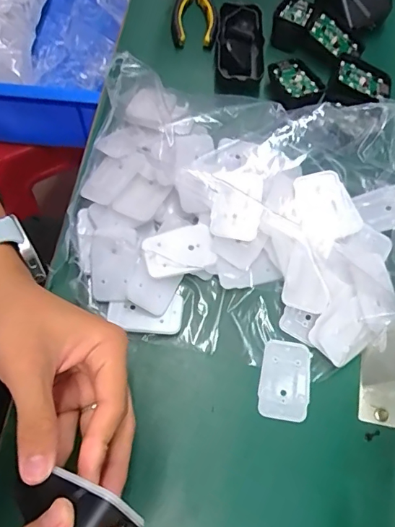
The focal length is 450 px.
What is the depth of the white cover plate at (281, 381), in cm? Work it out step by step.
Edge pixels: (283, 340), (283, 421)
Actual size ≈ 7.3 cm
Size in the image = 421 - 340 = 81 px
Depth = focal length × actual size / size in the image = 450 × 7.3 / 81 = 40.6 cm
